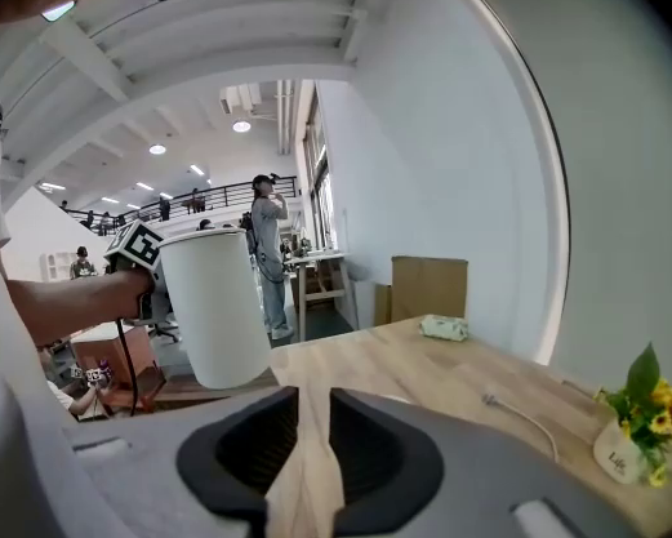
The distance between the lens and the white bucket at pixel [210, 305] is 0.22 m.
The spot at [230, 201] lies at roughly 6.03 m from the camera.
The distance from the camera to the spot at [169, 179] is 5.26 m.
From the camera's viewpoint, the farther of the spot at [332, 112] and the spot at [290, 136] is the spot at [290, 136].
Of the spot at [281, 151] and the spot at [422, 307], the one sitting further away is the spot at [281, 151].
